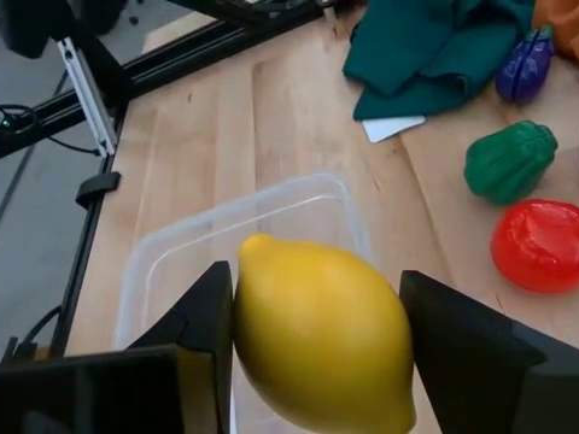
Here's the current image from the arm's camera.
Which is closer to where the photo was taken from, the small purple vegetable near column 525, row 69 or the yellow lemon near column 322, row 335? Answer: yellow lemon
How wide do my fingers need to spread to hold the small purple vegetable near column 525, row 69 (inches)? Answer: 1.2
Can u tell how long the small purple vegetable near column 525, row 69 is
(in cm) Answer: 6.4
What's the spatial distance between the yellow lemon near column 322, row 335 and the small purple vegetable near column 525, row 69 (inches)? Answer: 11.8
